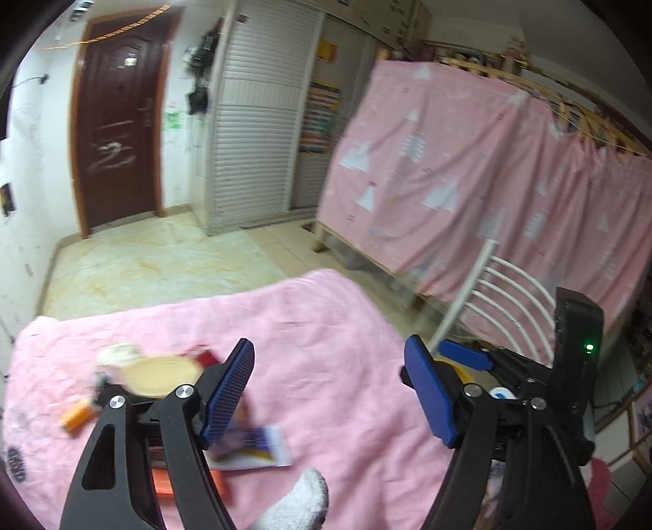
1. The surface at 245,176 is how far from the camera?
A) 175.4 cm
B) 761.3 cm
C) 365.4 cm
A)
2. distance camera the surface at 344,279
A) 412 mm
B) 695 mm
A)
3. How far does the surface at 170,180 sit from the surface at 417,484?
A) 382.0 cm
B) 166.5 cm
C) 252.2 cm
C)
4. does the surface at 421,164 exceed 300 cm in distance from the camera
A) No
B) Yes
A)
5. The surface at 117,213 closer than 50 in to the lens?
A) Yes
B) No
B)
